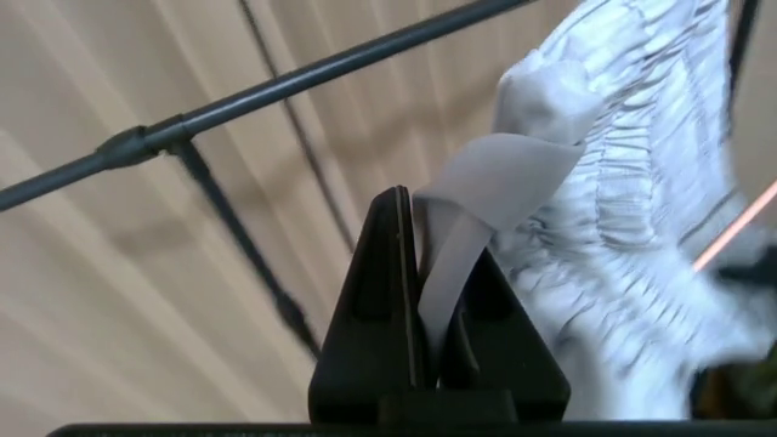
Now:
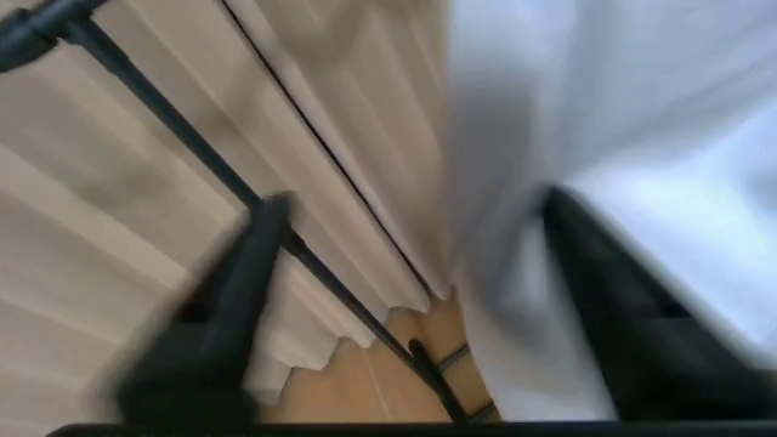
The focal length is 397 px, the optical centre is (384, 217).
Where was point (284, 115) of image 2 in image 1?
[314, 203]
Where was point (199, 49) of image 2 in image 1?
[256, 138]
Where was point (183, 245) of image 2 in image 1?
[190, 296]
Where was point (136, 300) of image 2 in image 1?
[129, 338]
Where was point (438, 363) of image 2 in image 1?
out of view
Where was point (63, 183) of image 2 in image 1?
[101, 226]
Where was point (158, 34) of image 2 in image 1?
[224, 121]
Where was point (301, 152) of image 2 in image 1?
[321, 234]
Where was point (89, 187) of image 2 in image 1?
[122, 233]
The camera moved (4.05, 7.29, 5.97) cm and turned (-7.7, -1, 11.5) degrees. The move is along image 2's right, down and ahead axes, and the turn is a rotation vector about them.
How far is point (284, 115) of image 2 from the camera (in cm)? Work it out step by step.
Same point in image 1: (314, 203)
Lens distortion: small
With the camera's turn undone = (314, 203) rotated by (7.7, 1, -11.5) degrees = (314, 163)
Parallax in y = 163 - 115 = 48 px
Pixels from centre = 163 - 217 = -54 px
Depth = (focal length * move down - pixels from centre * move ahead) / parallax = (397 * 7.29 - (-54) * 5.97) / 48 = (2894.13 - (-322.38)) / 48 = 3216.51 / 48 = 67.0 cm
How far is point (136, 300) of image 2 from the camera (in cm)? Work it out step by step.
Same point in image 1: (129, 338)
Lens distortion: small
With the camera's turn undone = (129, 338) rotated by (7.7, 1, -11.5) degrees = (171, 326)
Parallax in x = 171 - 136 = 35 px
Pixels from centre = 171 - 384 = -213 px
Depth = (focal length * move right - pixels from centre * move ahead) / parallax = (397 * 4.05 - (-213) * 5.97) / 35 = (1607.85 - (-1271.61)) / 35 = 2879.46 / 35 = 82.3 cm
